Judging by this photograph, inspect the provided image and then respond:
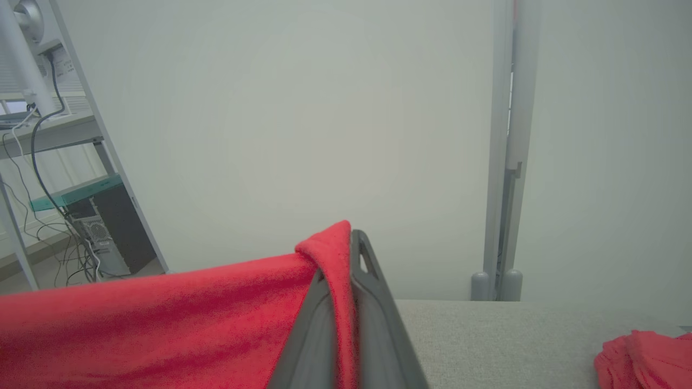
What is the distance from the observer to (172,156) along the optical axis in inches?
27.36

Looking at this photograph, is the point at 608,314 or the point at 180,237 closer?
the point at 608,314

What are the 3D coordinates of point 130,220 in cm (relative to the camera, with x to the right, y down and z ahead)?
(-116.8, 1.9, 143.6)

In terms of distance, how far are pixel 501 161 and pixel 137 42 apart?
2.756 ft

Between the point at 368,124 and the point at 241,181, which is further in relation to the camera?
the point at 241,181

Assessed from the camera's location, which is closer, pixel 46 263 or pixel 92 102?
pixel 92 102

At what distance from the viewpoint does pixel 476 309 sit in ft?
1.219

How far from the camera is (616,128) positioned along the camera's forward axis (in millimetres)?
460

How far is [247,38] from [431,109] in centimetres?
39.9

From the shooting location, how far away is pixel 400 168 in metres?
0.580

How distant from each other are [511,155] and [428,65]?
0.240 meters

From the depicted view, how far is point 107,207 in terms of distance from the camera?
131.2cm

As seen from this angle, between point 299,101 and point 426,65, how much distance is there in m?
0.263

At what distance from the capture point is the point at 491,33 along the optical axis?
1.481 ft

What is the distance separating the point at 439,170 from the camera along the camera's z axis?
1.852ft

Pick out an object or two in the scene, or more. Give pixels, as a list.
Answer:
- garment (216, 319)

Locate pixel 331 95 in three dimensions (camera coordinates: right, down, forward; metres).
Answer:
(-0.029, -0.251, 0.550)

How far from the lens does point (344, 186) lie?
62.5 centimetres
